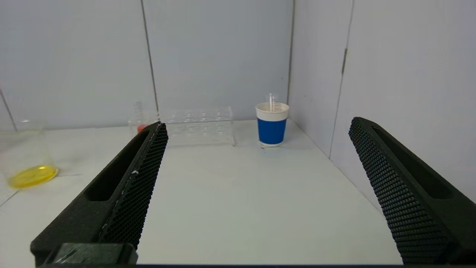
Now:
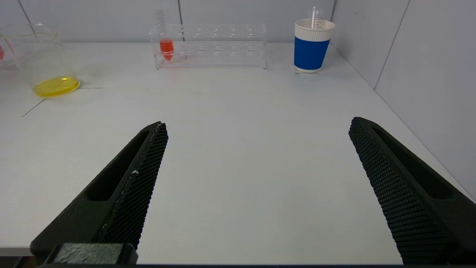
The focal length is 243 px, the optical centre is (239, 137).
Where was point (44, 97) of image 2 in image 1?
[19, 189]
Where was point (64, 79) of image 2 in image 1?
[41, 168]
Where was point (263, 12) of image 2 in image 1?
[230, 97]
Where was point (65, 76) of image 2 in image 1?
[42, 165]
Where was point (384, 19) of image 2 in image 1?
[325, 102]
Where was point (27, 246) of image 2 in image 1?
out of view
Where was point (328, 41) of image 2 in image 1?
[285, 120]
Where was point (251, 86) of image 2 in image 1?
[222, 162]
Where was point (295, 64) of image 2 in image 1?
[260, 139]
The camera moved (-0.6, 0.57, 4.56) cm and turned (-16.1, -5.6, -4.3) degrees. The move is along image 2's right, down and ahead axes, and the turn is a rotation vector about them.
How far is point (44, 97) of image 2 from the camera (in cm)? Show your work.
Match in image 1: (19, 189)
Lens distortion: small
Corrected for the turn = (19, 189) rotated by (16.1, 5.6, 4.3) degrees = (60, 104)
Parallax in x = 60 - 44 = 16 px
Pixels from centre = 60 - 239 = -179 px
Depth = (focal length · move right - pixels from centre · move ahead) / parallax = (243 · (-0.6) - (-179) · 4.56) / 16 = (-145.8 - (-816.24)) / 16 = 670.44 / 16 = 41.9 cm
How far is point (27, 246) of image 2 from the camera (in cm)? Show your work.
Match in image 1: out of view, so can't triangulate
Depth ≈ 21.3 cm
